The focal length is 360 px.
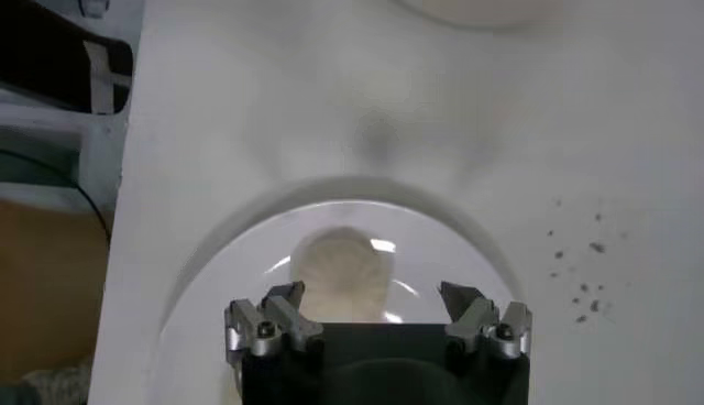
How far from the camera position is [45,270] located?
98.4 centimetres

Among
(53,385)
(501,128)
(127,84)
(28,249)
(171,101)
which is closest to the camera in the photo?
(171,101)

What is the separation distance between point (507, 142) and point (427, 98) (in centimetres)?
8.9

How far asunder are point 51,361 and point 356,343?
4.004ft

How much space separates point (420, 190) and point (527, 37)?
190 mm

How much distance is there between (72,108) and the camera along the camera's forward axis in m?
0.762

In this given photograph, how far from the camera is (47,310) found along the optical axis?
3.208 ft

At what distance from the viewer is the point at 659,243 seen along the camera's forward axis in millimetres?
356

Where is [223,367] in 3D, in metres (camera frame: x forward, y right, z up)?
(0.297, -0.110, -0.135)

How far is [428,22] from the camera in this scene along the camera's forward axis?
347 mm

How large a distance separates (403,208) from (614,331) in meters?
0.245

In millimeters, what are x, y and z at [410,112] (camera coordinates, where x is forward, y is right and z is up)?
(340, 52, 86)

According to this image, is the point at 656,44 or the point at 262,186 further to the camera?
the point at 656,44

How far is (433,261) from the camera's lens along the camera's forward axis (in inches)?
12.44

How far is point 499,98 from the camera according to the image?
13.76 inches

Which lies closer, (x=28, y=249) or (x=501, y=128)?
(x=501, y=128)

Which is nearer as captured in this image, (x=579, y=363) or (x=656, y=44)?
(x=579, y=363)

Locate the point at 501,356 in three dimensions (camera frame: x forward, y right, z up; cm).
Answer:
(14.7, 5.9, -6.2)

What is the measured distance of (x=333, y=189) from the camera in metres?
0.328

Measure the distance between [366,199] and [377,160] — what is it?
0.125 feet

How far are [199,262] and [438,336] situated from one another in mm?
230

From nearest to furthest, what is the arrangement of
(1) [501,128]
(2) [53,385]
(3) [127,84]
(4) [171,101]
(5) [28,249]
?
(4) [171,101]
(1) [501,128]
(3) [127,84]
(2) [53,385]
(5) [28,249]

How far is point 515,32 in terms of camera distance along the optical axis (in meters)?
0.356
